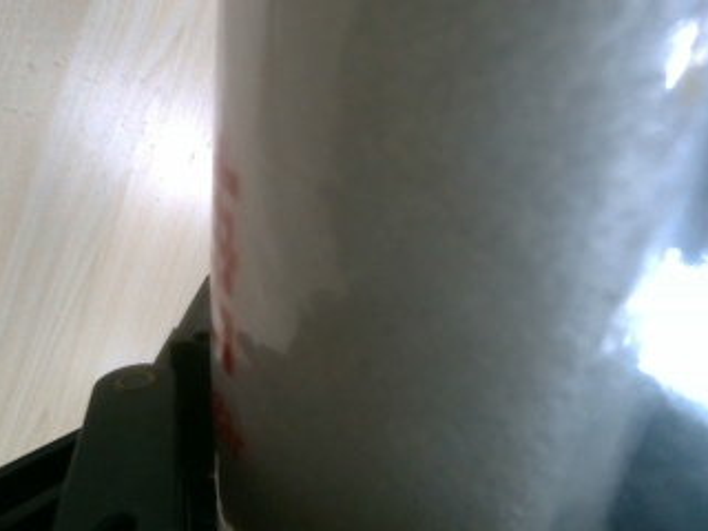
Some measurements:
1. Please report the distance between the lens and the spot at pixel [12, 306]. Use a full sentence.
The spot at pixel [12, 306] sits 20.8 cm from the camera.
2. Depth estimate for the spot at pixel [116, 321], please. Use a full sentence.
In this image, the depth of the spot at pixel [116, 321] is roughly 30.6 cm.
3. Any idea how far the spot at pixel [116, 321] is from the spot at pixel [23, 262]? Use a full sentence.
A straight line from the spot at pixel [116, 321] to the spot at pixel [23, 262] would be 10.7 cm long.
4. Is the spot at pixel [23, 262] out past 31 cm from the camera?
no
